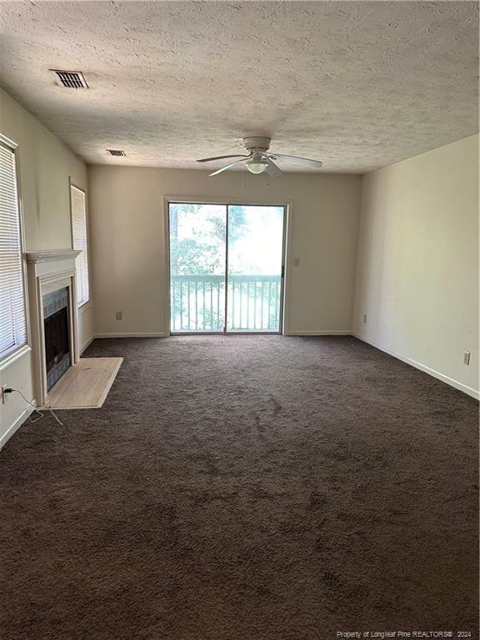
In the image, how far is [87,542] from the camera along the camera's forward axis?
6.17 ft

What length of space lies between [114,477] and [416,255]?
3.95 m

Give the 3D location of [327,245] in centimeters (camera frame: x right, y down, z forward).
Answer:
(131, -113, 621)

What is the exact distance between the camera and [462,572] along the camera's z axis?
1752 millimetres

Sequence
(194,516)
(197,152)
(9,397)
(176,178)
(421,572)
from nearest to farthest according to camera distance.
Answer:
(421,572) < (194,516) < (9,397) < (197,152) < (176,178)

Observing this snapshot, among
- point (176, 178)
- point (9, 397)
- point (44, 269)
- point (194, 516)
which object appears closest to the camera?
point (194, 516)

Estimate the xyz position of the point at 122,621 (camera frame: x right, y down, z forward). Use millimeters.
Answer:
(-429, 1095, 1496)

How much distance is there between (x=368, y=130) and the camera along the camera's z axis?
370 cm

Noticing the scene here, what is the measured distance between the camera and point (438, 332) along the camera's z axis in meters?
4.31

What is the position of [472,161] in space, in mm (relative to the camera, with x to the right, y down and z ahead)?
(2144, -1466, 3803)

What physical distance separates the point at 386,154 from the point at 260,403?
319cm

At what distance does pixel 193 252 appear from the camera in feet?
20.2

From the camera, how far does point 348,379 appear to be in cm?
428

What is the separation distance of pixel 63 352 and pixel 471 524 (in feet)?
12.6

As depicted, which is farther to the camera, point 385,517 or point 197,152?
point 197,152

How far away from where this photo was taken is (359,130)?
3.71 meters

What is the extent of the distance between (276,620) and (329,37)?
8.44ft

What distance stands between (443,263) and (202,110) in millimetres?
2796

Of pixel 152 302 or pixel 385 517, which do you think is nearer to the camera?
pixel 385 517

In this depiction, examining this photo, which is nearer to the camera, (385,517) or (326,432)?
(385,517)

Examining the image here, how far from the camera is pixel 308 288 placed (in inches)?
248

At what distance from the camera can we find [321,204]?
6094 mm

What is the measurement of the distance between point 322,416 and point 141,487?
1595mm
